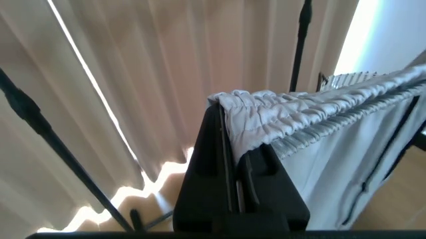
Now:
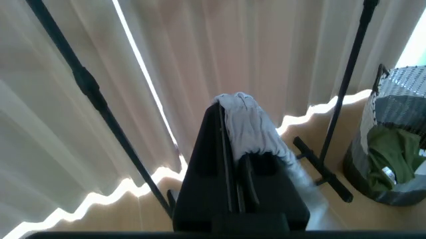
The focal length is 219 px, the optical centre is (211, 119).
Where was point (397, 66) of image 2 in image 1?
[334, 74]
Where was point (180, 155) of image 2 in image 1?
[142, 171]
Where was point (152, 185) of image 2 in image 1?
[112, 209]
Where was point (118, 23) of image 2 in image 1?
[62, 41]
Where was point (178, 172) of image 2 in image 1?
[141, 189]
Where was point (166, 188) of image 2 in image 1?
[130, 208]
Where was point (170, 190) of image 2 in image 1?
[134, 210]
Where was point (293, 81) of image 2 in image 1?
[248, 91]
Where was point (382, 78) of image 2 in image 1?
[322, 85]
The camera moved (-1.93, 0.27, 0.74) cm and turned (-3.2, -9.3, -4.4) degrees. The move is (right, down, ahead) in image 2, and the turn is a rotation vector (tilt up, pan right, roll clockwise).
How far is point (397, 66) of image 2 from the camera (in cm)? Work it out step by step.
Match in image 1: (334, 74)
Lens distortion: small
Without the rotation = (334, 74) rotated by (3.2, 9.3, 4.4) degrees = (392, 67)
Disparity in x = 392 − 397 = -5 px, too small to triangulate
Estimated depth ≈ 132.4 cm
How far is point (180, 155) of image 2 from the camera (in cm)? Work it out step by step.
Match in image 1: (142, 171)
Lens distortion: small
Without the rotation = (142, 171) rotated by (3.2, 9.3, 4.4) degrees = (177, 153)
Disparity in x = 177 − 180 = -3 px, too small to triangulate
Estimated depth ≈ 113.8 cm
